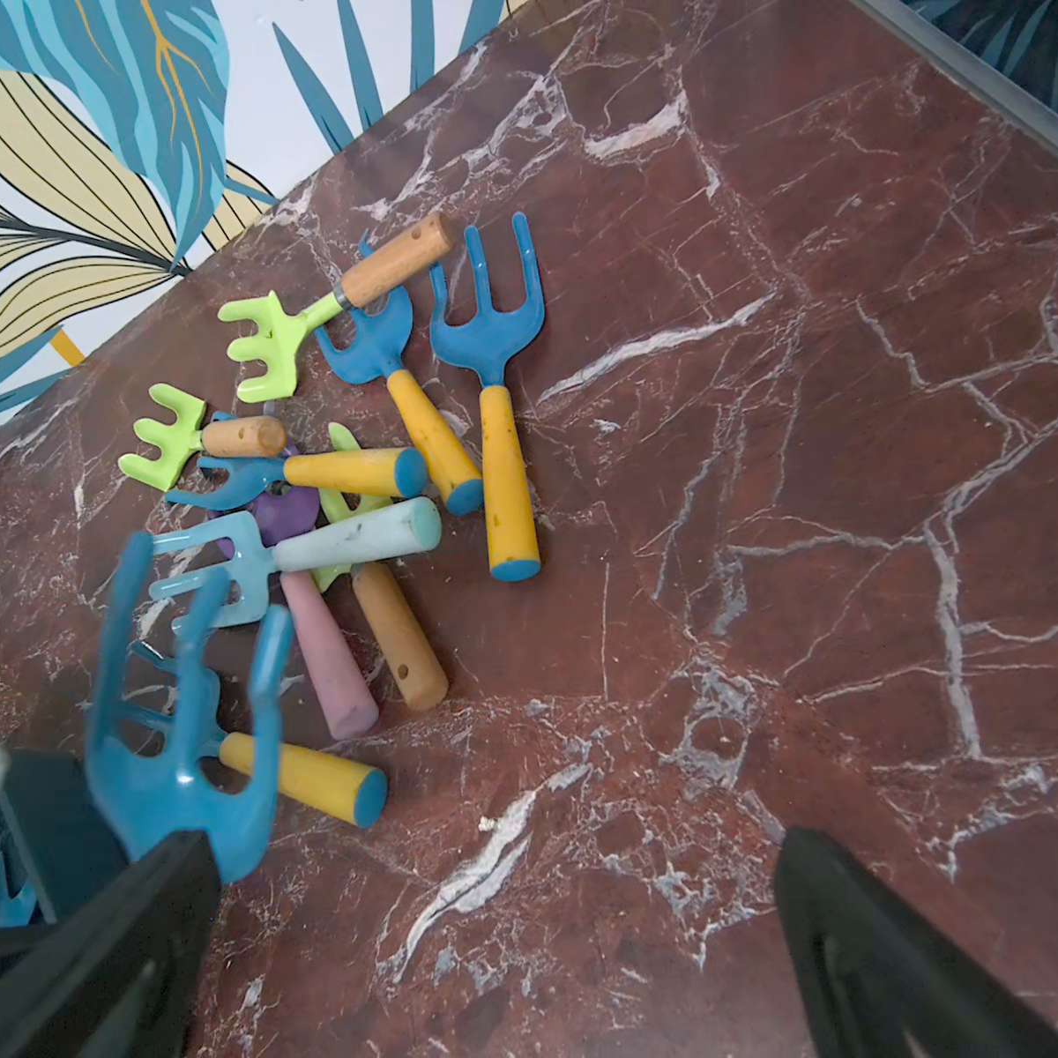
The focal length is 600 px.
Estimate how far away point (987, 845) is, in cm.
20.5
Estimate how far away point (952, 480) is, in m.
0.24
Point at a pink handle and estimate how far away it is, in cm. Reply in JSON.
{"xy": [344, 696], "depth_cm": 30.4}
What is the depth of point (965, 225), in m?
0.27
